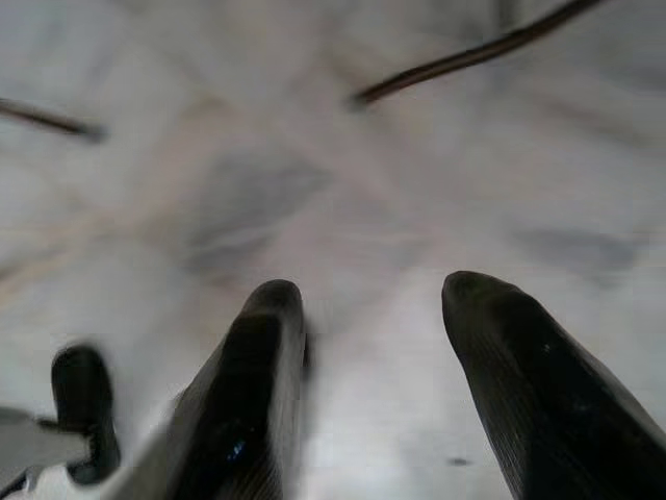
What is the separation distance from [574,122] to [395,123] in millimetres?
342

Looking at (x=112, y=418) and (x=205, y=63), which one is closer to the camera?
(x=112, y=418)

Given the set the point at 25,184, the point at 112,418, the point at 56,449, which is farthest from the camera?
the point at 25,184

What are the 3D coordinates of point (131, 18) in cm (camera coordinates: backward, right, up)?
(-76.4, -36.9, 42.2)

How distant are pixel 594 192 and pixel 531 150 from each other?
0.458 ft

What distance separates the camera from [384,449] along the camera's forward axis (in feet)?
2.10

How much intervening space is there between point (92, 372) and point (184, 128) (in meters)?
0.42

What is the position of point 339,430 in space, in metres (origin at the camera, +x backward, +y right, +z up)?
(-0.639, 0.009, -0.275)

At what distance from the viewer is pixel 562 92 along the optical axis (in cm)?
78.3

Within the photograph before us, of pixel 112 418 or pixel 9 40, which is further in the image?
pixel 9 40

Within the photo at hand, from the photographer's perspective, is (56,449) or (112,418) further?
(112,418)

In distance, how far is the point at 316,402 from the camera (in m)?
0.64

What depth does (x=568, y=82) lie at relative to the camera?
0.79m

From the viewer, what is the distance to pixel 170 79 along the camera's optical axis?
2.464 ft

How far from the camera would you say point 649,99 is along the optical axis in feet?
2.59

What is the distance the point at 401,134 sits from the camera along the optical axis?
2.439 ft

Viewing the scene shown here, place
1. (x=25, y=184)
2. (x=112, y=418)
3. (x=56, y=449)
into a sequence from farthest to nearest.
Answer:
(x=25, y=184), (x=112, y=418), (x=56, y=449)

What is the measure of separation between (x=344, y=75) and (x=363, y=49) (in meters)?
0.06

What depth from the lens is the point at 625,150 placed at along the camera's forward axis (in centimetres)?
78.2

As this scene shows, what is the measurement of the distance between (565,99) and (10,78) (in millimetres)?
1016

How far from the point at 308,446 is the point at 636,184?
0.74 meters

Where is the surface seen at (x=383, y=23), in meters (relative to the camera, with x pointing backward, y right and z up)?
(-0.760, 0.090, 0.409)

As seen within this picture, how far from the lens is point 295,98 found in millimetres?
745
